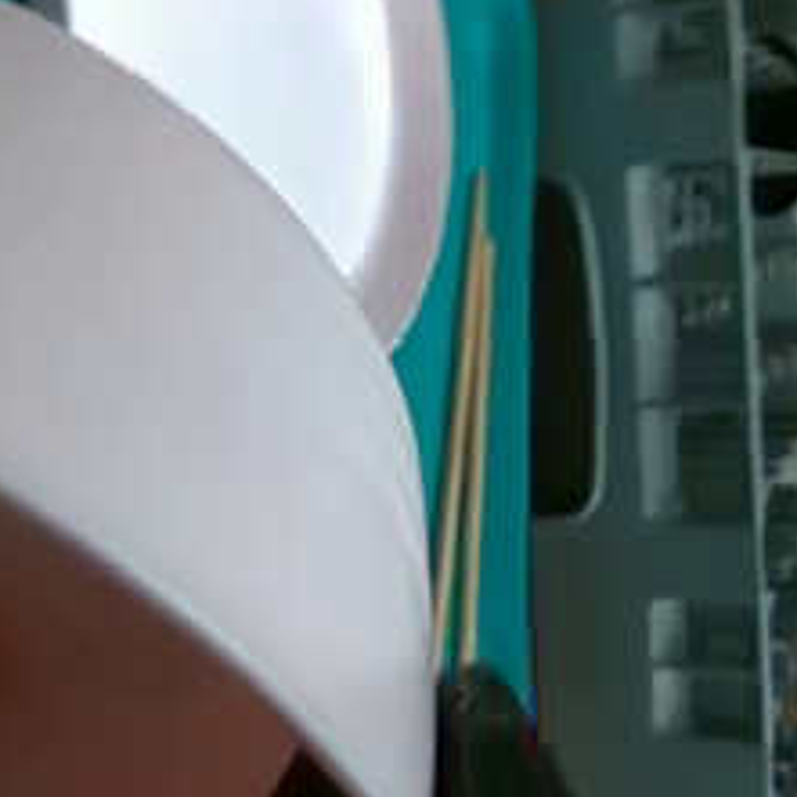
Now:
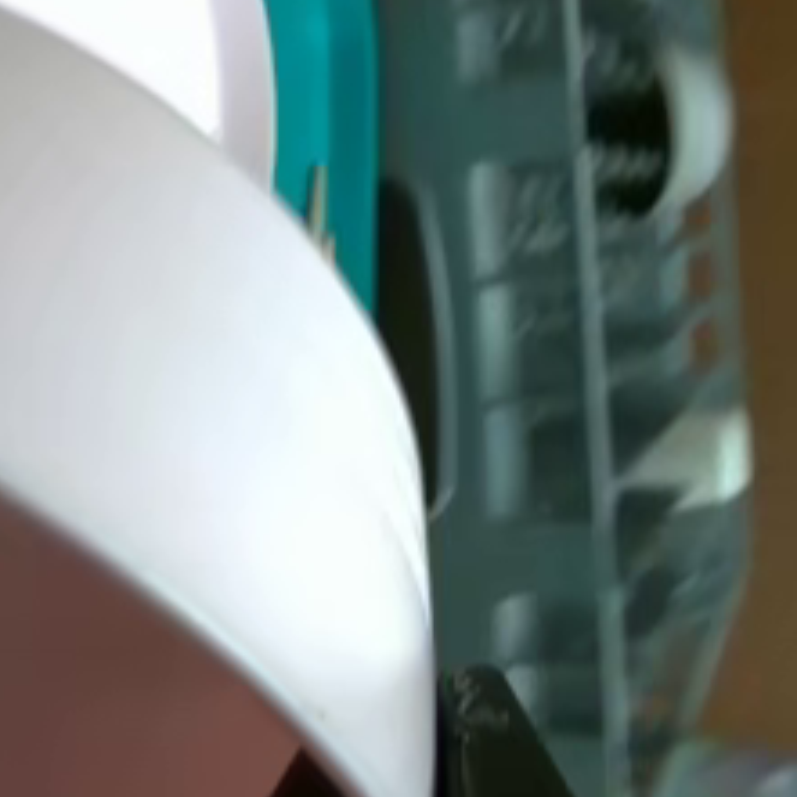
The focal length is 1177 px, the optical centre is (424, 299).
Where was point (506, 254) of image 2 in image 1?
[661, 254]
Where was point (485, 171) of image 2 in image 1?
[643, 171]
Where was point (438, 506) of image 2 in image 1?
[587, 507]
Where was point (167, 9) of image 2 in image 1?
[350, 18]
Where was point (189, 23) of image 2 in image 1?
[369, 32]
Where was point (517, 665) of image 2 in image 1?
[660, 668]
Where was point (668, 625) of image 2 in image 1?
out of view
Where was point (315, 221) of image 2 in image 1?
[476, 227]
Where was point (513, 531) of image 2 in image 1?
[667, 532]
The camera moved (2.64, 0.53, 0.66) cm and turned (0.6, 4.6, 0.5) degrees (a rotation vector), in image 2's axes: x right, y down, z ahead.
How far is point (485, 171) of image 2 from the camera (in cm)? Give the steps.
Same point in image 1: (643, 171)
Lens distortion: small
With the camera's turn undone = (643, 171) rotated by (-0.6, -4.6, -0.5) degrees = (545, 183)
Parallax in x = 545 - 485 = 60 px
Pixels from centre = 545 - 424 = 121 px
Depth = (focal length * move right - pixels from centre * move ahead) / parallax = (1177 * 2.64 - 121 * 0.66) / 60 = (3107.28 - 79.86) / 60 = 3027.42 / 60 = 50.5 cm
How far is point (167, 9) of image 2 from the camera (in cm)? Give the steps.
Same point in image 1: (350, 18)
Lens distortion: small
With the camera's turn undone = (350, 18) rotated by (-0.6, -4.6, -0.5) degrees = (252, 30)
Parallax in x = 252 - 167 = 85 px
Pixels from centre = 252 - 424 = -172 px
Depth = (focal length * move right - pixels from centre * move ahead) / parallax = (1177 * 2.64 - (-172) * 0.66) / 85 = (3107.28 - (-113.52)) / 85 = 3220.8 / 85 = 37.9 cm
